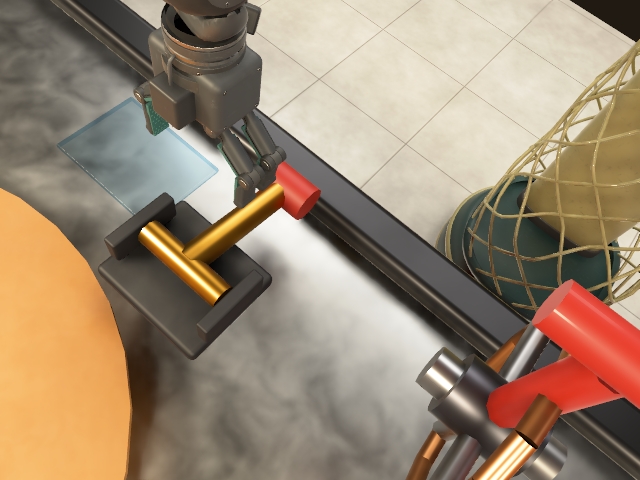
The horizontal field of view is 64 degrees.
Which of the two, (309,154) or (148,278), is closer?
(148,278)

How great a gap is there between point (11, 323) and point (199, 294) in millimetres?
194

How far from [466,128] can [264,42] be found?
0.912 metres

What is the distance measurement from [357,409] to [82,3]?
711mm

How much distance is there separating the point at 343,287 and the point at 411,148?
4.727ft

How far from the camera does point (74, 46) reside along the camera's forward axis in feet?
2.598

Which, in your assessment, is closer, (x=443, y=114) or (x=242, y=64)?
(x=242, y=64)

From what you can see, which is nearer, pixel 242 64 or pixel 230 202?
pixel 242 64

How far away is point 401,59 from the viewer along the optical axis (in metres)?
2.237

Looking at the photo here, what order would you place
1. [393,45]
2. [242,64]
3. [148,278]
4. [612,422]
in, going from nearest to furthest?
[242,64], [148,278], [612,422], [393,45]

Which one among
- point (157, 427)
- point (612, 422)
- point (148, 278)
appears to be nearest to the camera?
point (148, 278)

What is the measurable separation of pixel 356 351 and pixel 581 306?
1.375 feet

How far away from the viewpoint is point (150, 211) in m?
0.524

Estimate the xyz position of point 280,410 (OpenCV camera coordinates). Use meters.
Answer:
(-0.046, 0.197, 0.594)

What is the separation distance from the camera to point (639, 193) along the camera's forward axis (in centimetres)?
136.2

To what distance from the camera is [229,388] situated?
1.956 ft

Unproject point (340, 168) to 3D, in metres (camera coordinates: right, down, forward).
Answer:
(0.076, -0.266, 1.918)

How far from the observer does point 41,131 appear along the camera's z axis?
0.714 metres

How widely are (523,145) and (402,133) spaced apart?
515mm

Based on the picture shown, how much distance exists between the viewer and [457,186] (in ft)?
6.449

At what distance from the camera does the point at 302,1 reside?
7.571 ft

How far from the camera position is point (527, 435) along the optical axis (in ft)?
0.939

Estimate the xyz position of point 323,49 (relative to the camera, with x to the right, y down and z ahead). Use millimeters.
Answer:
(15, -810, 2190)
